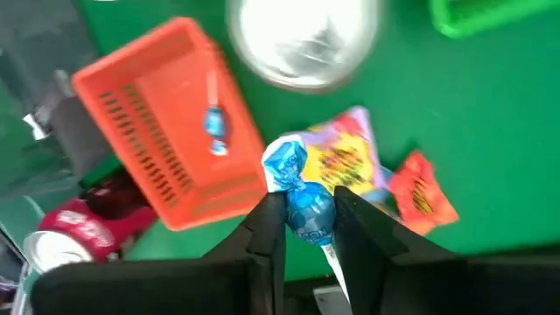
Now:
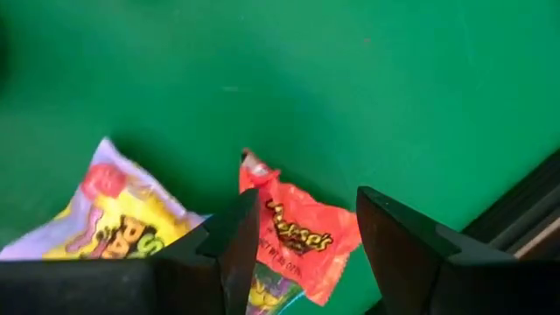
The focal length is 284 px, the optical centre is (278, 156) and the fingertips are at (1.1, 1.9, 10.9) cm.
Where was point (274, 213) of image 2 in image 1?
[418, 185]
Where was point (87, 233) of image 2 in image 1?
[327, 145]
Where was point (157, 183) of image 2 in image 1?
[373, 141]
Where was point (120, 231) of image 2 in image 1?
[348, 154]
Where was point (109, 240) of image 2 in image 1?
[339, 155]
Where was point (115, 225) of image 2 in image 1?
[346, 150]
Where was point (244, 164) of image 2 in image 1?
[416, 152]
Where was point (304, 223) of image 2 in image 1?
[427, 197]
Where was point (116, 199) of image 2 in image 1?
[352, 137]
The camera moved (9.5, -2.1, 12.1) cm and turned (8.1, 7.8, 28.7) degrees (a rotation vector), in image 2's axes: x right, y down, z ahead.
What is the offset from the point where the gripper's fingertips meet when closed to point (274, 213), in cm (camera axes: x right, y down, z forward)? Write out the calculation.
Match in image 1: (418, 185)
Lens distortion: small
Corrected for the turn = (418, 185) rotated by (-8.1, -7.8, -28.7) degrees = (381, 163)
Disparity in x = 381 − 274 = 107 px
Pixels from centre = 381 − 278 = 103 px
Depth = (focal length × move right − pixels from centre × move ahead) ÷ disparity = (284 × 9.5 − 103 × 12.1) ÷ 107 = (2698 − 1246.3) ÷ 107 = 1451.7 ÷ 107 = 13.6 cm
Right of the camera = (x − centre x) × depth ÷ focal length = (274 − 278) × 13.6 ÷ 284 = -0.2 cm
Down from the camera = (y − centre y) × depth ÷ focal length = (213 − 156) × 13.6 ÷ 284 = 2.7 cm
Offset = (right, down, depth) − fingertips = (-0.2, 2.7, 13.6) − (1.1, 1.9, 10.9) = (-1.3, 0.8, 2.7) cm
Is that point where the fingertips would close? no
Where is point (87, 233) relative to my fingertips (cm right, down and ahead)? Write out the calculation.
Match in image 1: (327, 145)
Lens distortion: small
Corrected for the turn = (327, 145) rotated by (-8.1, -7.8, -28.7) degrees = (288, 171)
Disparity in x = 288 − 87 = 201 px
Pixels from centre = 288 − 278 = 10 px
Depth = (focal length × move right − pixels from centre × move ahead) ÷ disparity = (284 × 9.5 − 10 × 12.1) ÷ 201 = (2698 − 121) ÷ 201 = 2577 ÷ 201 = 12.8 cm
Right of the camera = (x − centre x) × depth ÷ focal length = (87 − 278) × 12.8 ÷ 284 = -8.6 cm
Down from the camera = (y − centre y) × depth ÷ focal length = (233 − 156) × 12.8 ÷ 284 = 3.5 cm
Offset = (right, down, depth) − fingertips = (-8.6, 3.5, 12.8) − (1.1, 1.9, 10.9) = (-9.7, 1.6, 1.9) cm
Is that point where the fingertips would close? no
